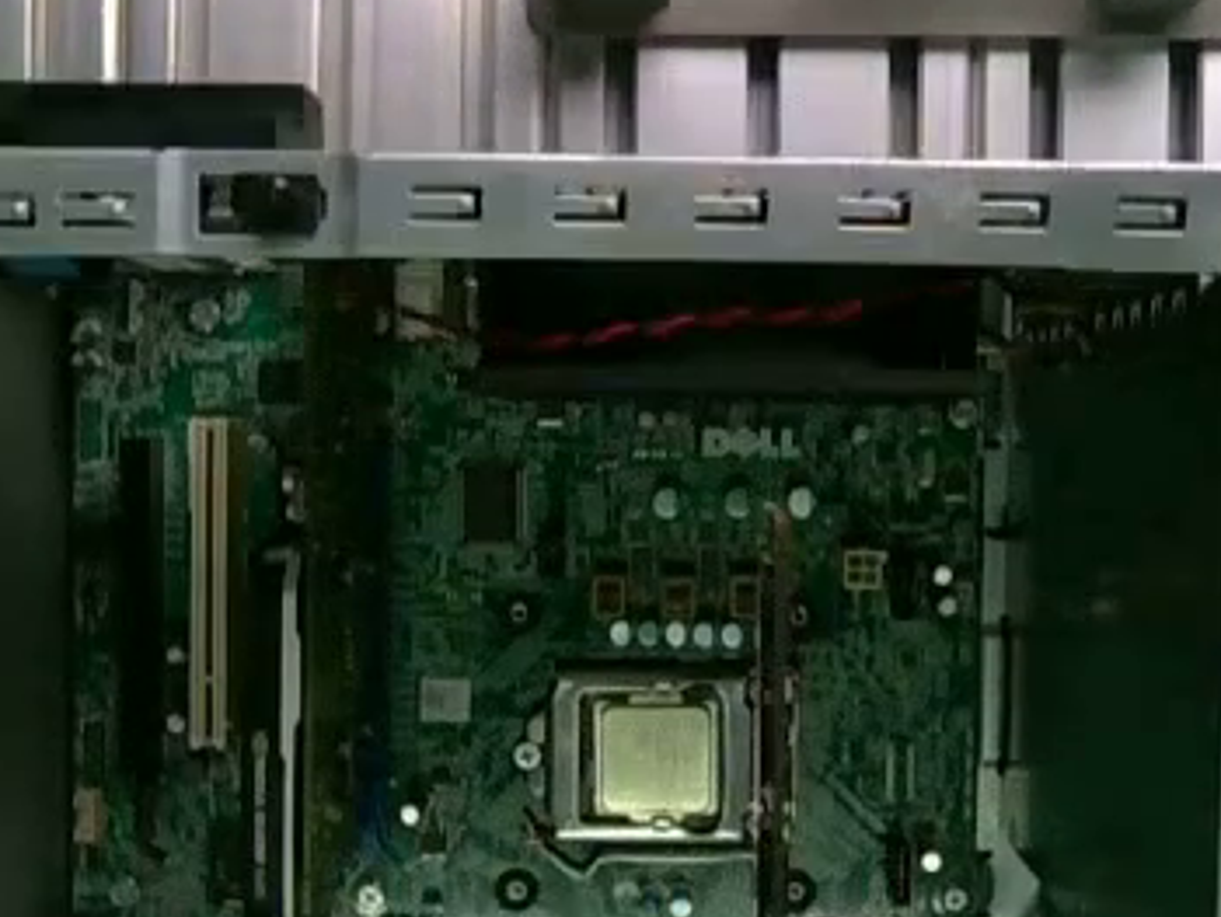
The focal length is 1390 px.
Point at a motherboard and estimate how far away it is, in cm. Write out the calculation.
Pixel: (420, 618)
Opposite edges: (75, 732), (975, 732)
Span in the image = 975 − 75 = 900 px
Actual span ≈ 24.1 cm
Depth = focal length × actual span ÷ span in the image = 1390 × 24.1 ÷ 900 = 37.2 cm
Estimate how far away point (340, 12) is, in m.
0.379
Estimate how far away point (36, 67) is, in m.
0.376
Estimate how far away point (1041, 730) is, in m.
0.351
